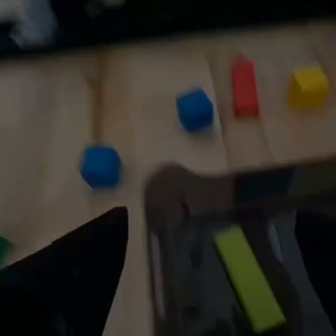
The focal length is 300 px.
**how far till the fingertips are even with the yellow-green bar at pixel (x=246, y=281)
A rough figure will do.**
Roughly 88 millimeters ahead of the tips.

**Horizontal alignment with the yellow-green bar at pixel (x=246, y=281) requires moving which way, left or right?**
For the yellow-green bar at pixel (x=246, y=281), it's right.

